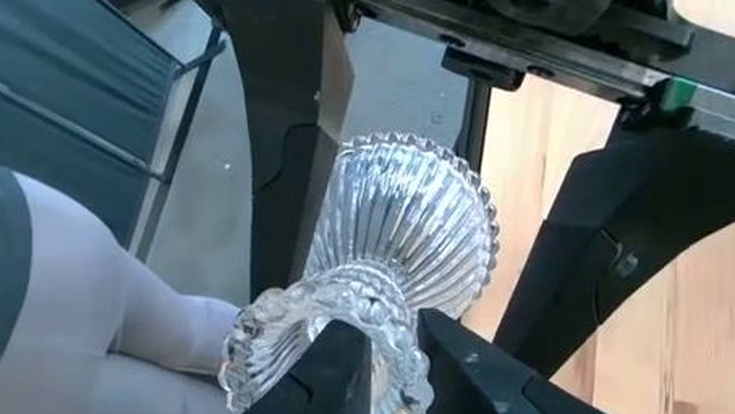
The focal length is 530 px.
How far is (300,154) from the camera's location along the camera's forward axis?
0.103 metres

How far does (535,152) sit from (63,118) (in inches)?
72.95

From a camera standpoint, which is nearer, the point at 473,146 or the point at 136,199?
the point at 473,146

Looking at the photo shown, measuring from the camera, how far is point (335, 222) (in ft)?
0.432

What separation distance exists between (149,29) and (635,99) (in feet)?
9.489

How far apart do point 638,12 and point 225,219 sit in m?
1.802

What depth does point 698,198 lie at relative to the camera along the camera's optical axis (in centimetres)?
9.7

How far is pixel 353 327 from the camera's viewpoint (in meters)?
0.092

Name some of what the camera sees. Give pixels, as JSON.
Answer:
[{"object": "grey-clothed leg", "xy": [63, 350]}]

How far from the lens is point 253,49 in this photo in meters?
0.099

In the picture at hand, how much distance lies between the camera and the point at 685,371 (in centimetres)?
31.6

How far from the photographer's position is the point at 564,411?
0.208 feet

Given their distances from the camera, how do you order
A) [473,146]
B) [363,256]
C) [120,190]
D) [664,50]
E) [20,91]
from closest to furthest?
[664,50]
[363,256]
[473,146]
[20,91]
[120,190]

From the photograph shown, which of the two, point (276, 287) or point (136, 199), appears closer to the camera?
point (276, 287)

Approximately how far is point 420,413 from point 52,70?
82.48 inches

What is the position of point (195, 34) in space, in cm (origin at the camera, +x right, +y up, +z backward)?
(-78.2, 77.8, -239.2)

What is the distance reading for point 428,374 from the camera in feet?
0.303

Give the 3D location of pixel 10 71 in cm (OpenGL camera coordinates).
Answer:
(-116.2, 43.9, -168.0)
